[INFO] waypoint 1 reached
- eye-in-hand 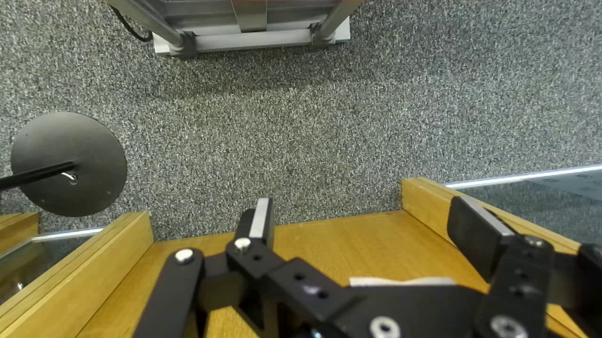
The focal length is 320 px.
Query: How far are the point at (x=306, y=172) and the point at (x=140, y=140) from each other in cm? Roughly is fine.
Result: 57 centimeters
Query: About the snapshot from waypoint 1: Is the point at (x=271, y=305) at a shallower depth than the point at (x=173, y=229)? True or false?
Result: true
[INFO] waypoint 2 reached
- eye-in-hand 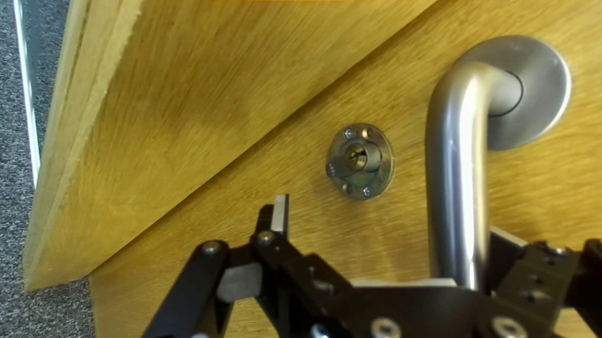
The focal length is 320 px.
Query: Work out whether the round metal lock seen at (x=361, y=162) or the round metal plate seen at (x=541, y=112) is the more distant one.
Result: the round metal lock
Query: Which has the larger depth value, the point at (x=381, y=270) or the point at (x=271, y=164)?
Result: the point at (x=271, y=164)
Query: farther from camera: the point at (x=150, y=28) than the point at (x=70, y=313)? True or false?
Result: false
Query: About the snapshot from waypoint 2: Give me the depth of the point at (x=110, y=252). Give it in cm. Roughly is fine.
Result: 56 centimeters
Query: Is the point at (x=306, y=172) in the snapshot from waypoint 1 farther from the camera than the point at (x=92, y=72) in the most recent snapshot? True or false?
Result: true
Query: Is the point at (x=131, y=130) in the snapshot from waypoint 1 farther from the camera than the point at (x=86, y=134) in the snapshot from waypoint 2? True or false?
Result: true
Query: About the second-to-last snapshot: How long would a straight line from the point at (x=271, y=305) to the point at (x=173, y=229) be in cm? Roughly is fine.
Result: 115 centimeters
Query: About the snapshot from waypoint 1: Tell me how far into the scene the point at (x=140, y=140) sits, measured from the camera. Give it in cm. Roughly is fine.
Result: 108 centimeters
